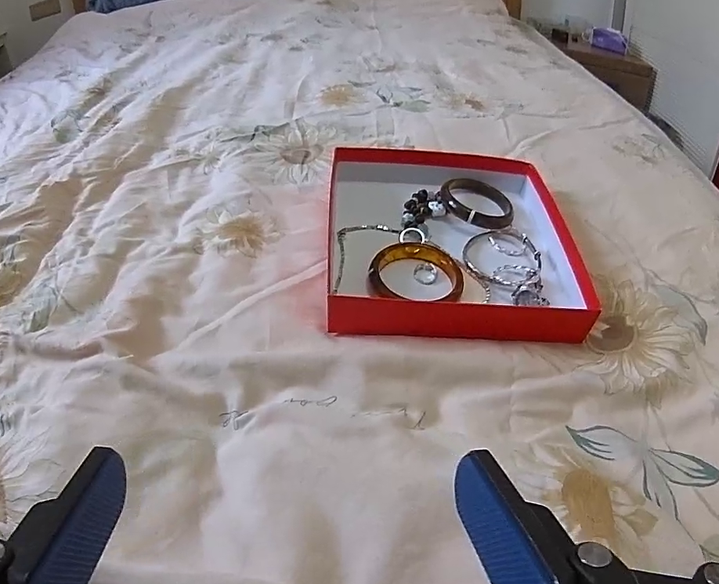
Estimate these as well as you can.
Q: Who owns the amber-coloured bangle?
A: I can't tell from the photo who owns it.
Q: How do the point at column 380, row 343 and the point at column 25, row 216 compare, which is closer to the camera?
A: The point at column 380, row 343.
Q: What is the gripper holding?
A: Nothing.
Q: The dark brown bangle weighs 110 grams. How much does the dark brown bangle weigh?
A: The dark brown bangle weighs 110 grams.
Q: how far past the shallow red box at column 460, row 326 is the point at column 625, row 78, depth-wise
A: Approximately 121.2 cm.
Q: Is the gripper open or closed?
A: The gripper is open.
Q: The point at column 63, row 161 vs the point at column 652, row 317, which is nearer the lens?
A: The point at column 652, row 317.
